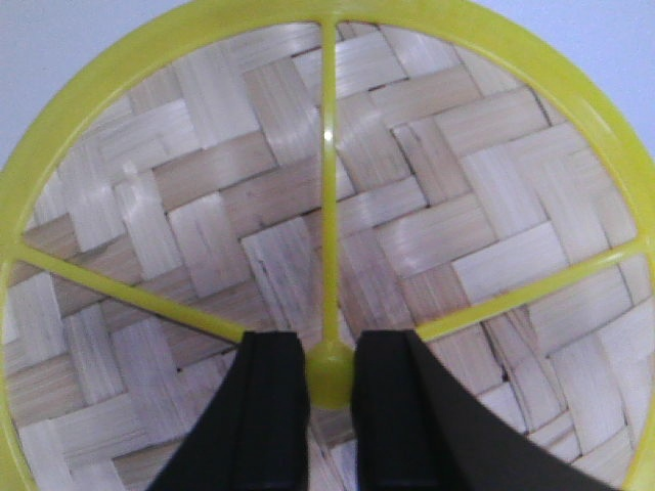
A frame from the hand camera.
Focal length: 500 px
At what distance from the camera does point (47, 225) appear?
13.9 cm.
Distance between point (531, 412) and point (167, 128) please
12.4 cm.
what depth is point (167, 128) at
14.3 cm.
how far is it point (321, 32) to point (78, 440)
12.9 cm.
Can you tell if point (363, 262) is more than 5.5 cm away from the camera? Write 1 for yes and 0 for no.
1
How far into the scene is point (542, 304), counting from the camera?
13.6 cm.
how far away is point (321, 32) from the camera in this shot
14.9 cm.
Please report the distance between the lens and point (531, 412).
13.0 cm.
